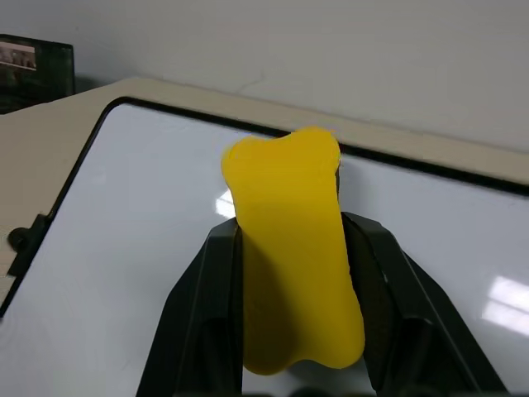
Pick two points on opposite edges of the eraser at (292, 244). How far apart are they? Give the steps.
True size ≈ 6.4 cm
Edge pixels: (280, 137), (305, 359)
Size in the image = √((305 − 280)² + (359 − 137)²) = 223 px
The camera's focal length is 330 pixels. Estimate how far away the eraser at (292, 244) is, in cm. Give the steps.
Depth = focal length × true size ÷ size in the image = 330 × 6.4 ÷ 223 = 9.5 cm
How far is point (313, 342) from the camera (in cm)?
8.4
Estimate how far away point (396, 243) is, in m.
0.077
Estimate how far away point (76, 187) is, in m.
0.153
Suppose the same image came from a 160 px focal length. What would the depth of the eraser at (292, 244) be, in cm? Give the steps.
Depth = focal length × true size ÷ size in the image = 160 × 6.4 ÷ 223 = 4.6 cm
